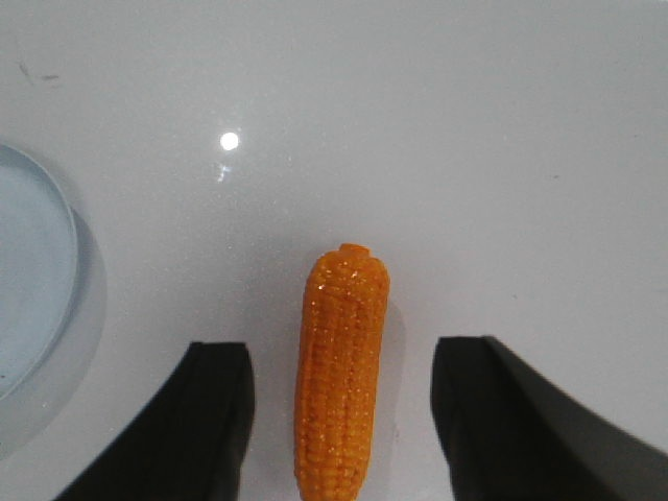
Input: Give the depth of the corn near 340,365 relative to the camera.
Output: roughly 10.0 inches
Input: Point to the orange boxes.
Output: I can't find the orange boxes in this picture.
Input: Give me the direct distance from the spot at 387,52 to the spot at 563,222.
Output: roughly 6.3 inches
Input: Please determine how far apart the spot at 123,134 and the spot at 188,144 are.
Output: roughly 1.7 inches
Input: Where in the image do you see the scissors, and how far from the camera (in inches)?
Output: I'd need a view that shows the scissors, and this one doesn't.
